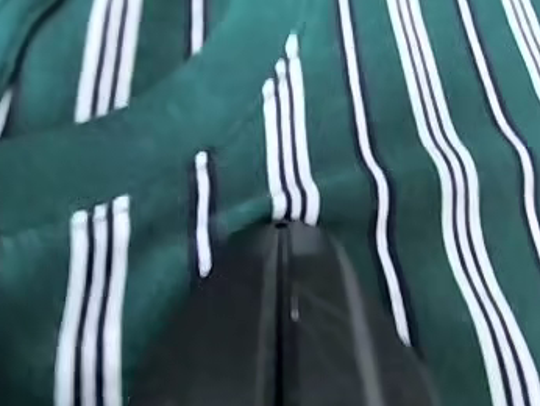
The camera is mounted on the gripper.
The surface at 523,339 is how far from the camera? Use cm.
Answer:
10.0cm
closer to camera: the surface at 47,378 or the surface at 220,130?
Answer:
the surface at 47,378
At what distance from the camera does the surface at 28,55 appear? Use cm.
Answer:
10.6cm
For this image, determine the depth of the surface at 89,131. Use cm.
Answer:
9.6cm
